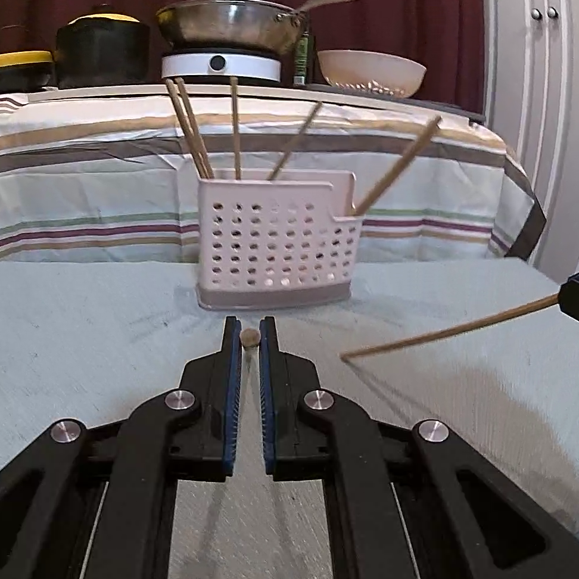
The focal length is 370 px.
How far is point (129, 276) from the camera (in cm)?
45.3
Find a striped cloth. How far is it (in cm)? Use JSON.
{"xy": [0, 177], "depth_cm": 51.5}
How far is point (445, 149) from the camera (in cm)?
58.3
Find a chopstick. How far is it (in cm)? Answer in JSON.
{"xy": [430, 128], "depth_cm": 33.9}
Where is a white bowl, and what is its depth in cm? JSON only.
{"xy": [354, 69], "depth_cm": 62.7}
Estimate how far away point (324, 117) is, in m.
0.562
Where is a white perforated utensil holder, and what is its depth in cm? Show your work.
Pixel: (278, 244)
Opposite edges: (200, 238), (359, 239)
Size in pixels = sqrt((359 - 200)^2 + (239 - 238)^2) = 159 px
Actual size ≈ 18.0 cm
Distance from the camera = focal length * actual size / size in pixels = 370 * 18.0 / 159 = 41.9 cm
